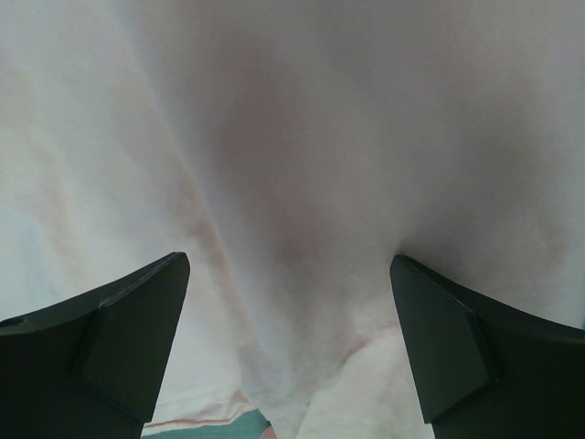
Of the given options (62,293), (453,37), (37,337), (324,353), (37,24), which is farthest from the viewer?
(62,293)

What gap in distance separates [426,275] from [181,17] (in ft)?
0.389

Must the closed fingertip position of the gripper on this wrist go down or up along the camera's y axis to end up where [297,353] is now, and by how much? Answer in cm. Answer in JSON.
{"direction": "down", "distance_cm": 5.4}

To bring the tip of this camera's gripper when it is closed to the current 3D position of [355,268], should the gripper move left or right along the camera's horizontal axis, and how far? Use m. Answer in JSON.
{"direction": "right", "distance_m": 0.029}

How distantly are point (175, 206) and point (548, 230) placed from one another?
0.150 meters

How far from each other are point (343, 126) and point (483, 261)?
2.99 inches

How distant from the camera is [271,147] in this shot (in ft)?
0.448

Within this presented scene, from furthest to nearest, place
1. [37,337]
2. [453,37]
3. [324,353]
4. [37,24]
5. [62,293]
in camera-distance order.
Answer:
1. [62,293]
2. [324,353]
3. [37,24]
4. [453,37]
5. [37,337]

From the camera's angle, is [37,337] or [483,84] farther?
[483,84]

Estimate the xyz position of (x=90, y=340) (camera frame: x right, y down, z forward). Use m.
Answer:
(-0.046, 0.027, 0.079)

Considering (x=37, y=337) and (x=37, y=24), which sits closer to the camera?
(x=37, y=337)

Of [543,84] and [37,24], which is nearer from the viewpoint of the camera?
[543,84]

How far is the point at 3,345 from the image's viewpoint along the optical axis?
56 mm

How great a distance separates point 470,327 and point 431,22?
8.6 cm

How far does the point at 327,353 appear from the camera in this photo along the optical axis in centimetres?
18.8

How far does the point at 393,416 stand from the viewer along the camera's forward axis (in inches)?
8.02

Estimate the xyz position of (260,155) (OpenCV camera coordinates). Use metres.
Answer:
(-0.013, -0.025, 0.139)

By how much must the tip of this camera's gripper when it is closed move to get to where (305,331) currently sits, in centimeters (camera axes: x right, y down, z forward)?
(0.9, 4.0, 3.4)

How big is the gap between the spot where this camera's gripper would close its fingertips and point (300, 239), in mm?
12

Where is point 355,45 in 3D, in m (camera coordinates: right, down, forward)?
(0.019, -0.055, 0.112)

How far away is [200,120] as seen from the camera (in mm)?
138

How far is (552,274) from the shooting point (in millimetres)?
135

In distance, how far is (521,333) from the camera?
6.8 centimetres

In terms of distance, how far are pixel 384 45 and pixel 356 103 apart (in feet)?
0.064

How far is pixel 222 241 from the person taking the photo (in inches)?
6.55

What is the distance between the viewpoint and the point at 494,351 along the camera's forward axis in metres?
0.074

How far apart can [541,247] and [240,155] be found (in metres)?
0.118
